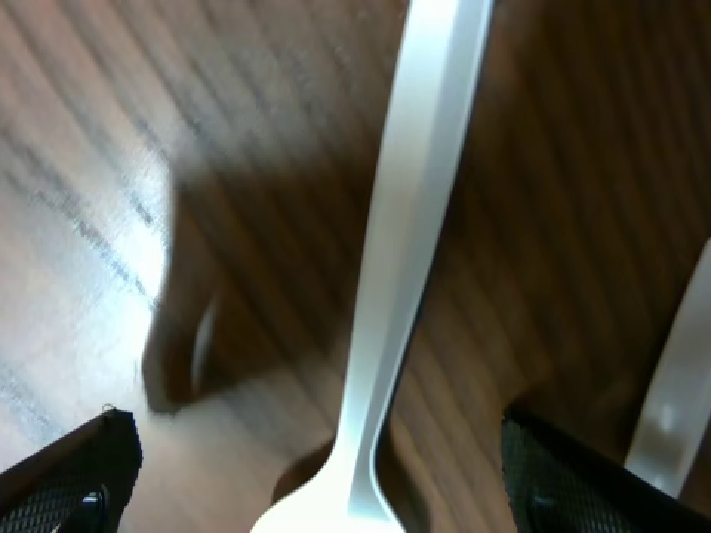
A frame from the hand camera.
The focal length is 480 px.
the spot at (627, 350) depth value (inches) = 3.5
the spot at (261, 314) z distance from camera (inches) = 3.4
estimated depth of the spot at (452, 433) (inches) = 3.9
